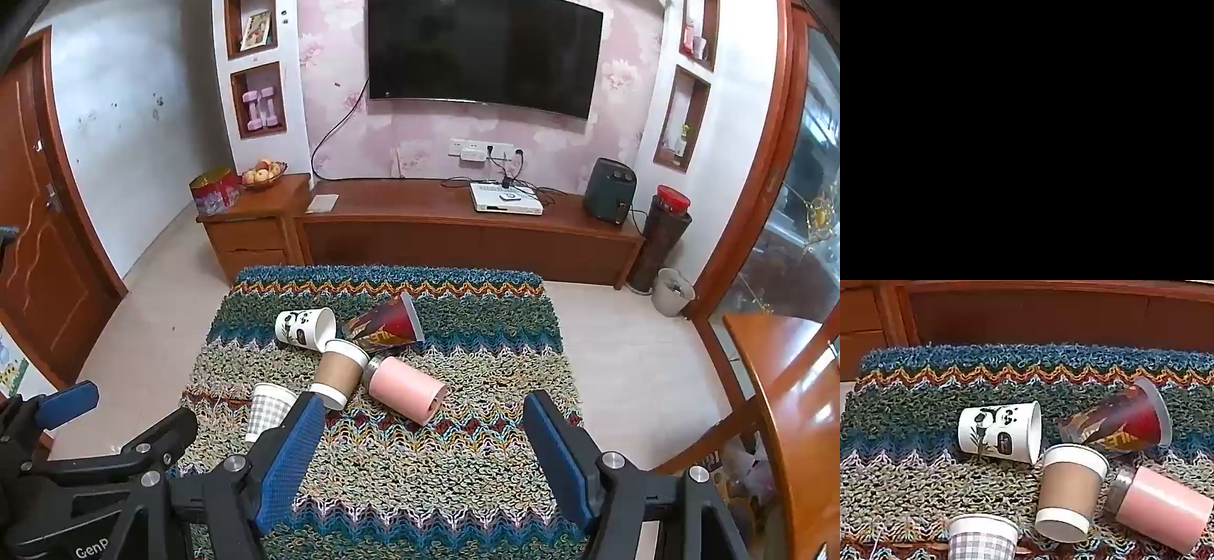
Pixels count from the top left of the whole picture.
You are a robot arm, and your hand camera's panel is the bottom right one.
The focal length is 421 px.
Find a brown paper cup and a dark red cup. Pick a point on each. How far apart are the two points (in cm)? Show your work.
Brown paper cup: at (1068, 491), depth ≈ 40.2 cm
Dark red cup: at (1116, 422), depth ≈ 44.6 cm
Gap in the image plane ≈ 9.3 cm
Depth gap = 44.6 - 40.2 = 4.4 cm
Distance = sqrt(gap in the image plane^2 + depth gap^2) = sqrt(9.3^2 + 4.4^2) = 10.3 cm
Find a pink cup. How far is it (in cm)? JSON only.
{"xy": [1162, 507], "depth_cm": 39.5}
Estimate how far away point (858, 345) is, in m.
1.364
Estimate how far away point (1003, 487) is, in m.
0.476
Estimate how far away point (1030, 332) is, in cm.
144.0
